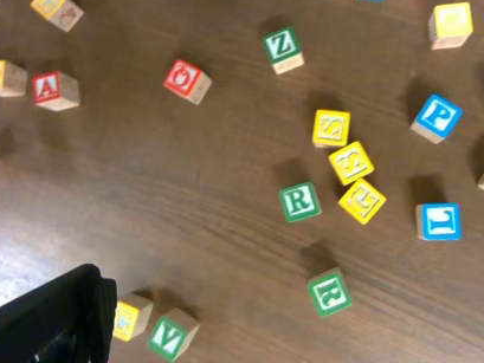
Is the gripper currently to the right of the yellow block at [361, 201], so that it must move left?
Nope.

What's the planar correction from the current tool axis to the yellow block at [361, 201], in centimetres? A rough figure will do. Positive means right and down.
(6, 11)

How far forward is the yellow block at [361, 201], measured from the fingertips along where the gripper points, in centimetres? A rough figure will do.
22

